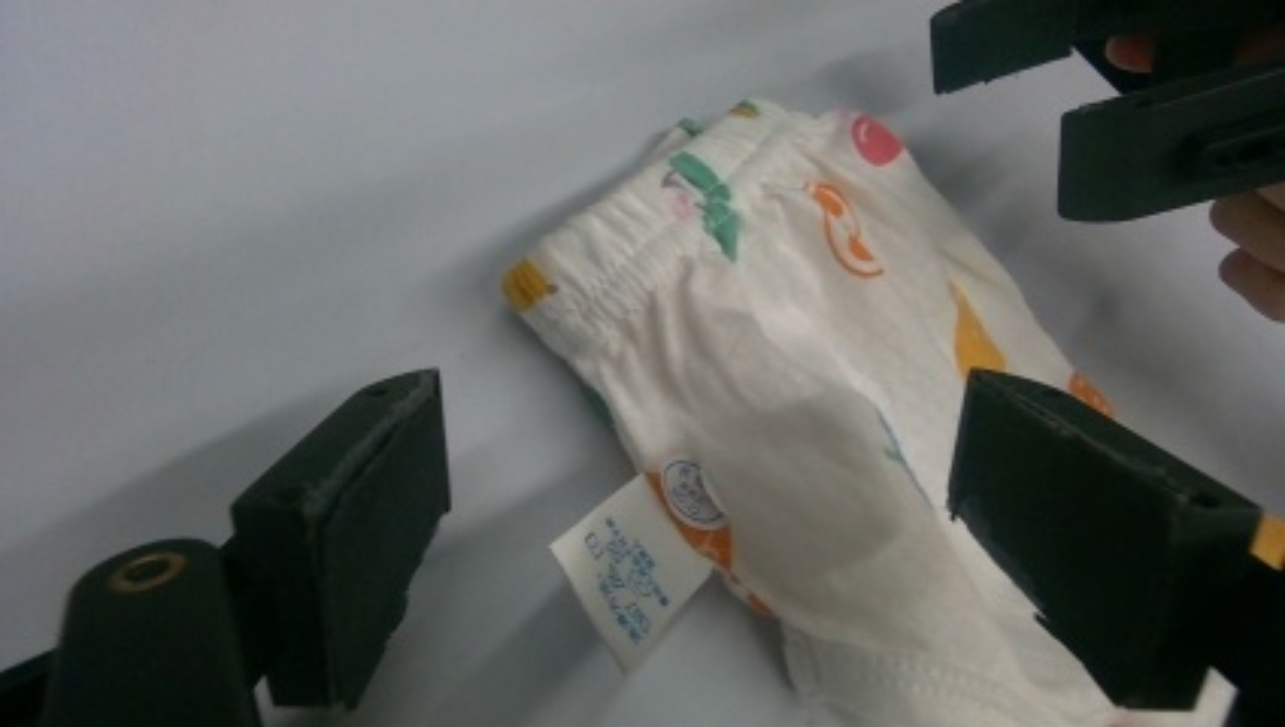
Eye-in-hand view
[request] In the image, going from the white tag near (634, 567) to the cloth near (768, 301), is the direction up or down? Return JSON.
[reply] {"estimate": "up"}
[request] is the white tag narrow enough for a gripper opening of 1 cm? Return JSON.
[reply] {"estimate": false}
